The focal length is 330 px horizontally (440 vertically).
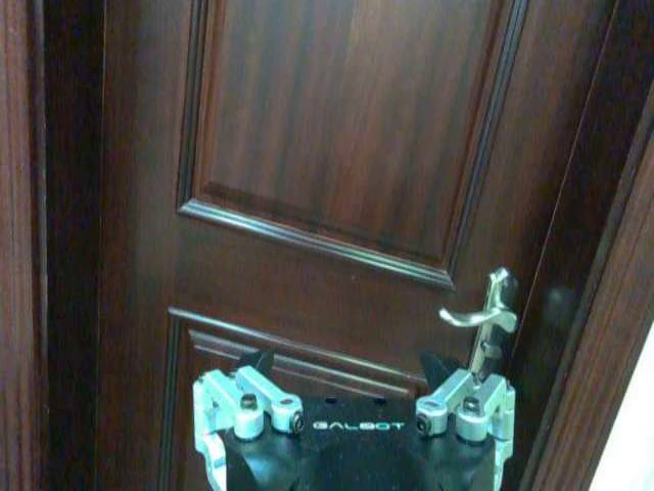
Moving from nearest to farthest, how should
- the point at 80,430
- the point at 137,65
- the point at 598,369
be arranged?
the point at 598,369, the point at 137,65, the point at 80,430

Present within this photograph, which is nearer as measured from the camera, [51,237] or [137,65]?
[51,237]

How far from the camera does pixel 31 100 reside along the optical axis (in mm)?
400

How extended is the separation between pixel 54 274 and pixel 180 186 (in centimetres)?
18.7

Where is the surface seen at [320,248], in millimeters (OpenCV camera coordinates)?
(-17, 0, 528)

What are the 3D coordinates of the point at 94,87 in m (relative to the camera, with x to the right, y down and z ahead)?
(-0.335, -0.170, 0.472)

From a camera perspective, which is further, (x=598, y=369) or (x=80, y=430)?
(x=80, y=430)

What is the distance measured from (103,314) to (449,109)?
1.995ft

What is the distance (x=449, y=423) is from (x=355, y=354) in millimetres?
430

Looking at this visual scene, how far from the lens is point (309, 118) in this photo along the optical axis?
19.63 inches

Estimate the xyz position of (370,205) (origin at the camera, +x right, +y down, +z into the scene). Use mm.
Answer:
(61, -49, 519)

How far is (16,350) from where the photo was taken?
18.00 inches

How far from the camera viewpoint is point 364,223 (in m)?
0.52

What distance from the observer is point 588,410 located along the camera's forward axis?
1.437 ft

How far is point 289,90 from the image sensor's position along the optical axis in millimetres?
492

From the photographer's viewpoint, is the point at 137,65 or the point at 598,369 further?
the point at 137,65

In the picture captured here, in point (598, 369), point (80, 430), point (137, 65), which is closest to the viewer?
point (598, 369)

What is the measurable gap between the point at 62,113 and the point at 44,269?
156 mm

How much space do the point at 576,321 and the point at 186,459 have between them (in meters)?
0.66

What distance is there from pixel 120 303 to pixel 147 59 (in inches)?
11.69

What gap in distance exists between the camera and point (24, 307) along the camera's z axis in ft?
1.46

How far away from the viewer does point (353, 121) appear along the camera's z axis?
0.50m

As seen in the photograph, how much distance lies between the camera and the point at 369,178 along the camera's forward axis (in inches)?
20.13
